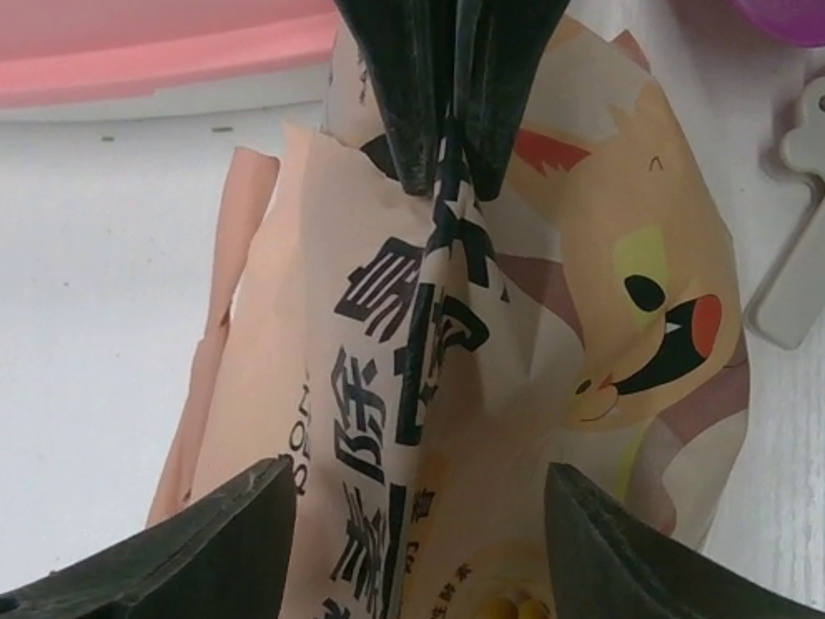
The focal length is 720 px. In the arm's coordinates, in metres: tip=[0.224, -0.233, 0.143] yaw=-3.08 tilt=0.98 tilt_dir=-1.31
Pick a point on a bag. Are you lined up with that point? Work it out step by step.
Bag: pixel (471, 343)
Going straight down, the gripper lands at: (421, 472)
Error right in the picture ≈ 0.016 m
Error up in the picture ≈ 0.024 m
Picture right, in the arm's axes = (cos(yaw), sin(yaw)) = (cos(-3.08), sin(-3.08)) = (-0.998, -0.062)
Picture up, in the arm's axes = (-sin(yaw), cos(yaw)) = (0.062, -0.998)
Move = error right × picture right + error up × picture up = 0.016 × (-0.998, -0.062) + 0.024 × (0.062, -0.998) = (-0.014, -0.025) m
Goal = tip + move = (0.224, -0.233) + (-0.014, -0.025) = (0.210, -0.258) m
Distance to move = √((-0.014)² + (-0.025)²) = 0.029 m
Lined up (within 0.02 m)? 0.029 ≥ 0.02, so no
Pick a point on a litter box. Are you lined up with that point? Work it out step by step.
Litter box: pixel (10, 52)
Going straight down, the gripper lands at: (421, 472)
Error right in the picture ≈ -0.172 m
Error up in the picture ≈ 0.144 m
Picture right, in the arm's axes = (cos(yaw), sin(yaw)) = (cos(-3.08), sin(-3.08)) = (-0.998, -0.062)
Picture up, in the arm's axes = (-sin(yaw), cos(yaw)) = (0.062, -0.998)
Move = error right × picture right + error up × picture up = -0.172 × (-0.998, -0.062) + 0.144 × (0.062, -0.998) = (0.181, -0.133) m
Goal = tip + move = (0.224, -0.233) + (0.181, -0.133) = (0.405, -0.366) m
Distance to move = √(0.181² + (-0.133)²) = 0.225 m
Lined up (within 0.02 m)? 0.225 ≥ 0.02, so no
